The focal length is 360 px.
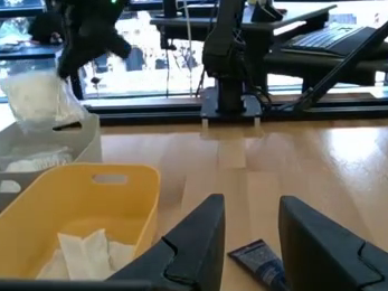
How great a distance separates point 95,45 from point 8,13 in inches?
129.59

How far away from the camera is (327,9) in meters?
1.338

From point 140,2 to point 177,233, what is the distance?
3.225m

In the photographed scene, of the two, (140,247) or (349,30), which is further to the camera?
(349,30)

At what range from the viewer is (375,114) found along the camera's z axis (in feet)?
2.405

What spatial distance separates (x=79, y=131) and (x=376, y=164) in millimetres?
493

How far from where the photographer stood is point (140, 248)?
37.1 cm

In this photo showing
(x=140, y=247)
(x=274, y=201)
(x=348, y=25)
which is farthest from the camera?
(x=348, y=25)

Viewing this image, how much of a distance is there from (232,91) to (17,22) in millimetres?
3152

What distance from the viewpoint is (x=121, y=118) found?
0.781 meters

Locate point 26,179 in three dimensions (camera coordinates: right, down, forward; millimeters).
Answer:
(-203, 42, 450)

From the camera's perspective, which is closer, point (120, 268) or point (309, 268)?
point (309, 268)

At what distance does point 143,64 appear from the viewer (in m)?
3.254

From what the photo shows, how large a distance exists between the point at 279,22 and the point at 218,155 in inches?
23.06

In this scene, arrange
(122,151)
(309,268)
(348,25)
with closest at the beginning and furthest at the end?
(309,268) < (122,151) < (348,25)

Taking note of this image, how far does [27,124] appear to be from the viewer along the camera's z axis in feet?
1.935

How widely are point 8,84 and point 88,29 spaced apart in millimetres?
153

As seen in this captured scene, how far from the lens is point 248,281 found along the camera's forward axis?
37.0cm

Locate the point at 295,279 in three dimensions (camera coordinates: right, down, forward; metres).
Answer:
(0.025, 0.033, 0.087)

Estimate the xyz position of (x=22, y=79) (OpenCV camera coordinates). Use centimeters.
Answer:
(-24.5, -9.4, 53.4)

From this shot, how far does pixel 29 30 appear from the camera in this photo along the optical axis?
7.403 ft

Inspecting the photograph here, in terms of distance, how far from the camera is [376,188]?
504mm

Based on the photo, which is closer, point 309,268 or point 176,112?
point 309,268
